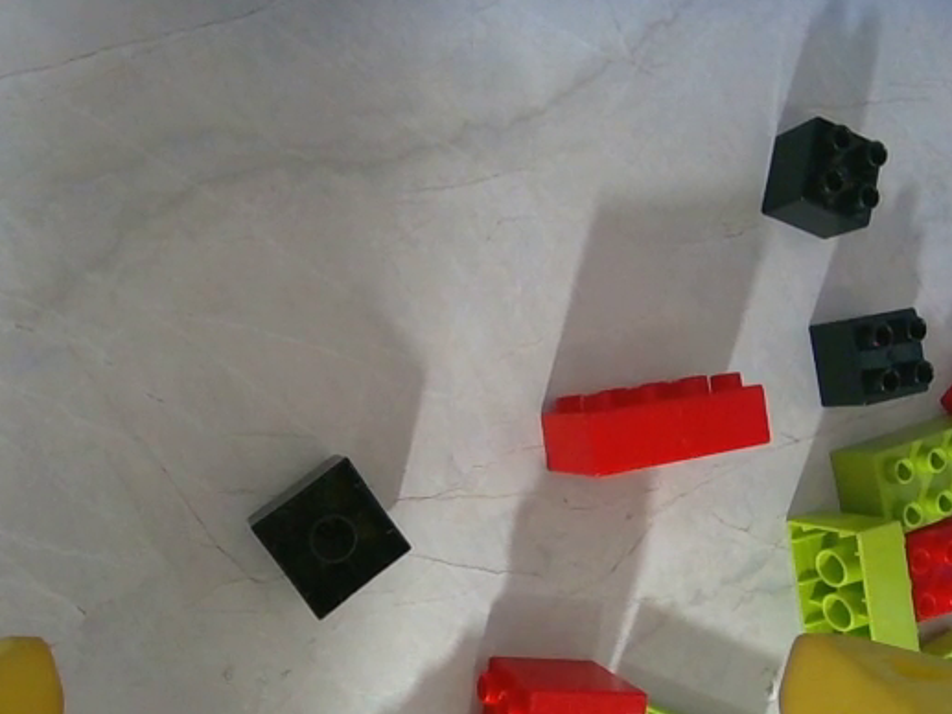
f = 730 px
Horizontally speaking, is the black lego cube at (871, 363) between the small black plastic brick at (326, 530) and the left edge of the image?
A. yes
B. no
B
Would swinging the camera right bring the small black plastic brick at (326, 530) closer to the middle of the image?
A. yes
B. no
B
